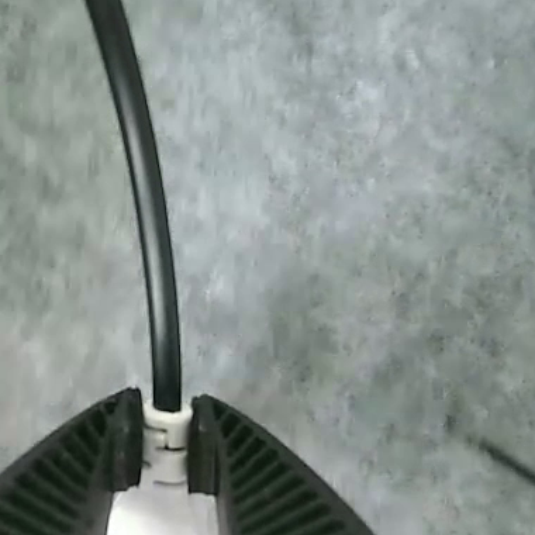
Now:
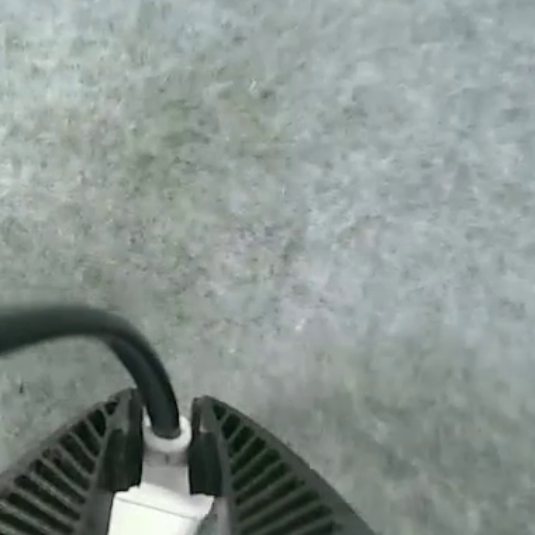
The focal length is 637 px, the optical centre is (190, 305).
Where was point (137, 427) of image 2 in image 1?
on the gripper
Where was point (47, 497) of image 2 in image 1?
on the gripper
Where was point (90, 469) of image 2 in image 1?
on the gripper
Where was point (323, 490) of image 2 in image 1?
on the gripper
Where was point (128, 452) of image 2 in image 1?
on the gripper
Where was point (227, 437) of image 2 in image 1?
on the gripper
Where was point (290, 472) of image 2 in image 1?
on the gripper
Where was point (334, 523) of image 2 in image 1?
on the gripper
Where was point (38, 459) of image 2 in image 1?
on the gripper
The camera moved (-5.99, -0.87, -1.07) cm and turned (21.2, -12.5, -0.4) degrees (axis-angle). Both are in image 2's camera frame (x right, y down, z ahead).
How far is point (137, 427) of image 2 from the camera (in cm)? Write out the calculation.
Same point in image 1: it moves with the camera, so can't triangulate
Depth: about 12.4 cm
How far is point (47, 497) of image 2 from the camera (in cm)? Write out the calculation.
Same point in image 1: it moves with the camera, so can't triangulate
Depth: about 9.9 cm
